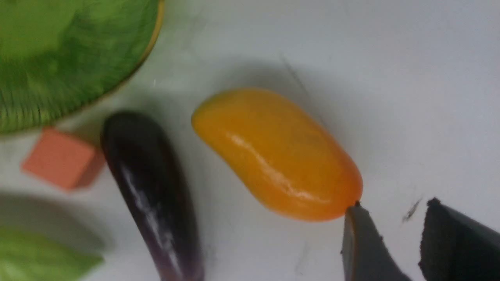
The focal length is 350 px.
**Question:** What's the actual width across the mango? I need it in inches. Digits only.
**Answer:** 2.5

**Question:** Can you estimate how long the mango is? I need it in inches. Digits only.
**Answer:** 4.3

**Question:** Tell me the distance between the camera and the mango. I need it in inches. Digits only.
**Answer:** 8.6

